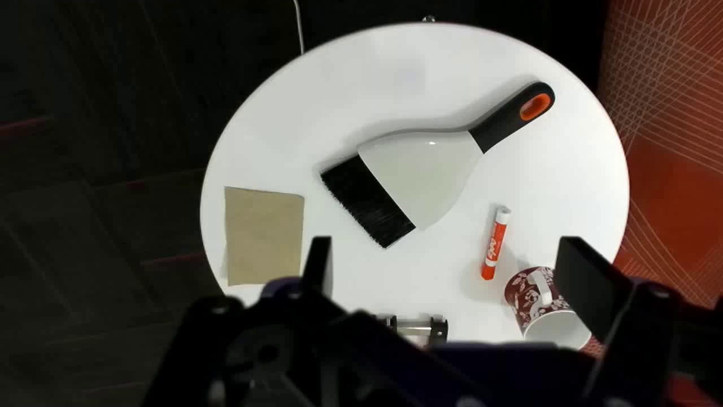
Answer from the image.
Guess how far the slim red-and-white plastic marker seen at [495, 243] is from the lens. 57.7 cm
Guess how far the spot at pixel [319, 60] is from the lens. 46.6 cm
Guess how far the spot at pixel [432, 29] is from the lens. 44.8 cm
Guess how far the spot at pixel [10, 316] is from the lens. 166.3 cm
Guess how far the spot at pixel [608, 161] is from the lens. 53.7 cm
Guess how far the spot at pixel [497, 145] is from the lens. 52.2 cm
